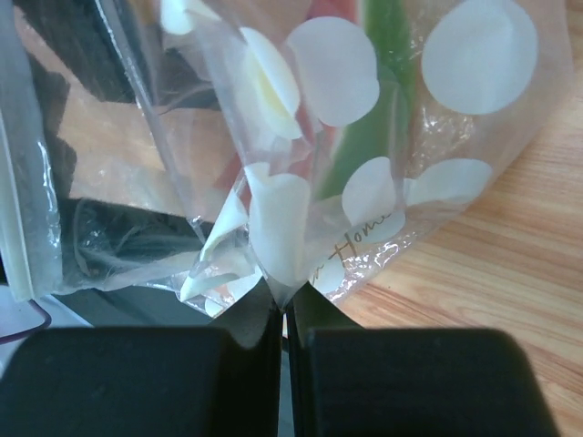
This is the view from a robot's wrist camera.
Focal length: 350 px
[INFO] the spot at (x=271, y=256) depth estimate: 10.2 cm
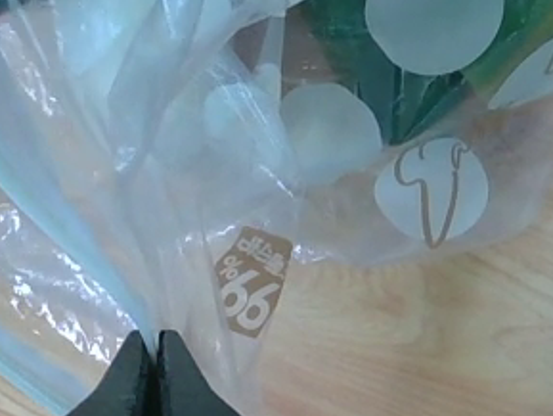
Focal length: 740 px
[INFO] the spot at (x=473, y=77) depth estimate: 19.4 cm
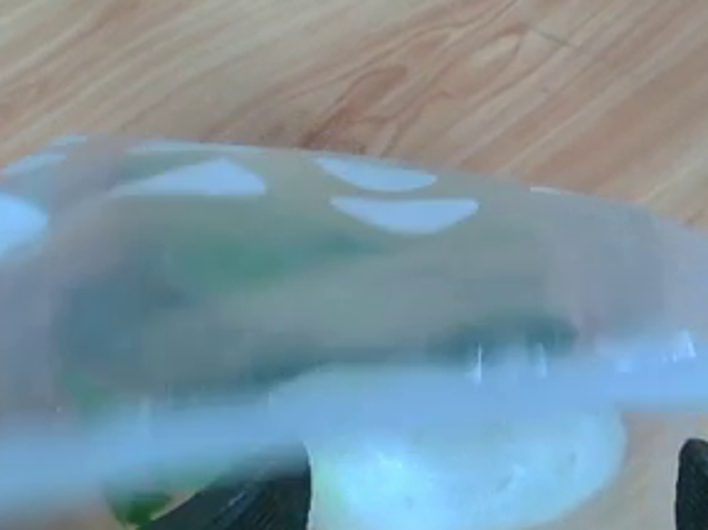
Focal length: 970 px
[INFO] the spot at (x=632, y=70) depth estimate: 40.0 cm
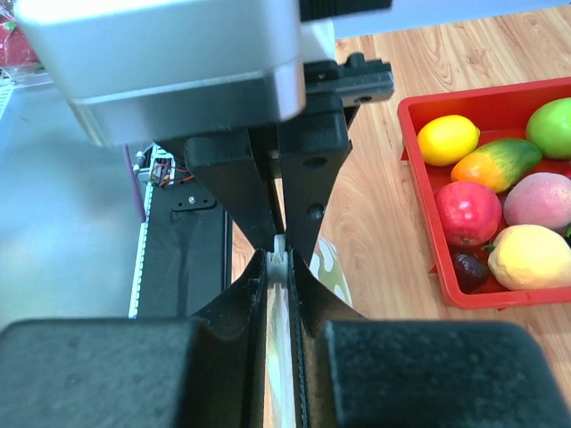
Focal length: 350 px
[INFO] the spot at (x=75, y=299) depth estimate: 49.1 cm
